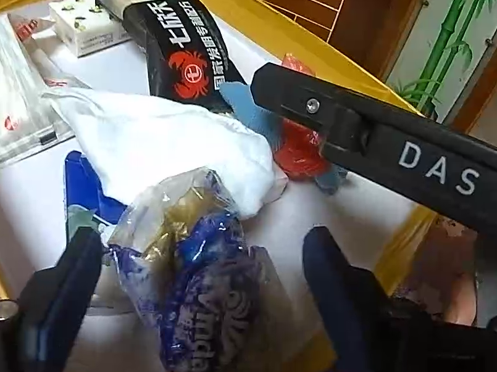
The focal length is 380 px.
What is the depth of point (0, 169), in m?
0.185
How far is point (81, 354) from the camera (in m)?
0.130
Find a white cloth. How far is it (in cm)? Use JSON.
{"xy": [137, 139], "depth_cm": 15.2}
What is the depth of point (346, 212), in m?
0.200
